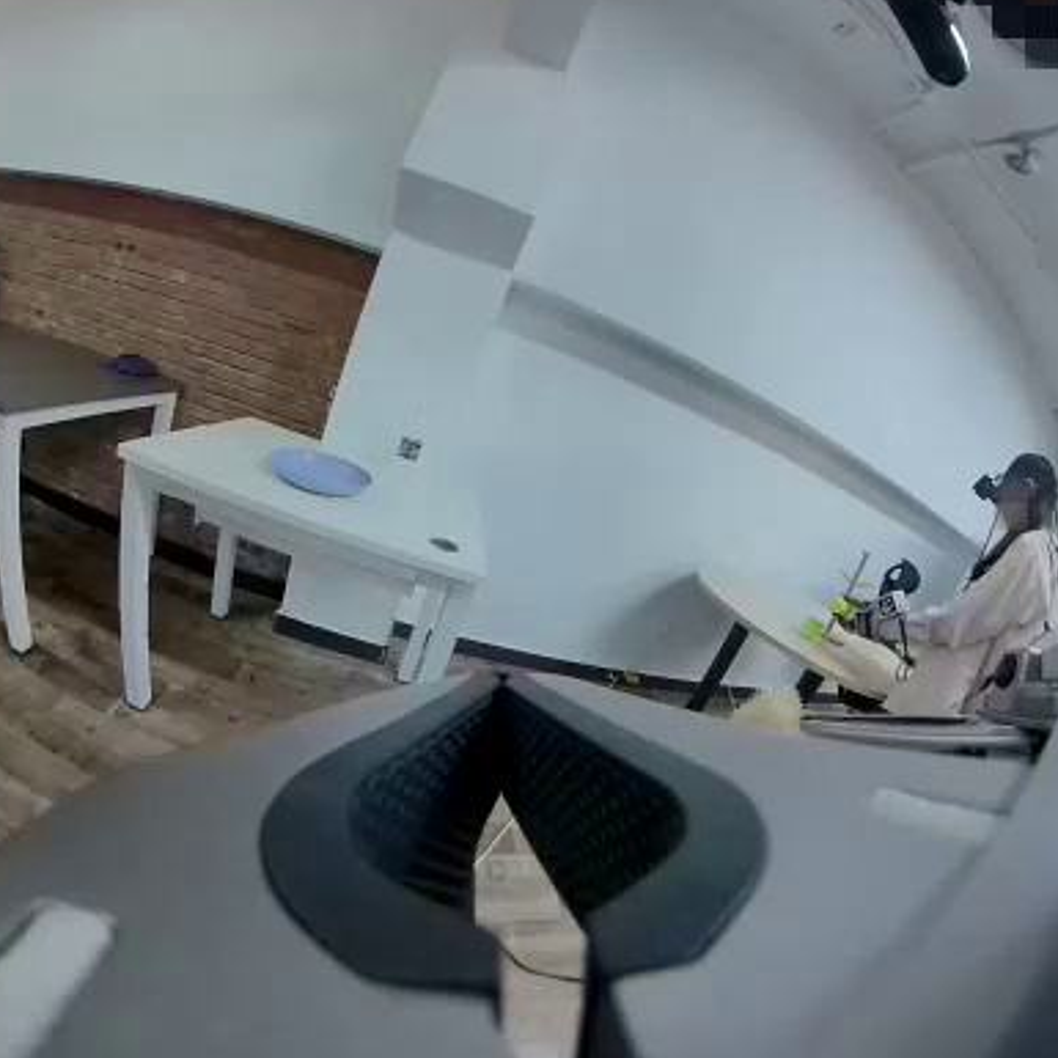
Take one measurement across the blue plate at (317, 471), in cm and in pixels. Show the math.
Physical size ~ 23.8 cm
Edge pixels: (271, 463), (368, 482)
Size in pixels = sqrt((368 - 271)**2 + (482 - 463)**2) = 99 px
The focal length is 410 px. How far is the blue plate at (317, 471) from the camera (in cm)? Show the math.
Distance = focal length * physical size / size in pixels = 410 * 23.8 / 99 = 98.6 cm
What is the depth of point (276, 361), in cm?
139.7
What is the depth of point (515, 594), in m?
1.716
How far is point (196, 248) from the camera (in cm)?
125.8
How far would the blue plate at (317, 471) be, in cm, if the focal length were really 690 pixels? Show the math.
Distance = focal length * physical size / size in pixels = 690 * 23.8 / 99 = 165.9 cm
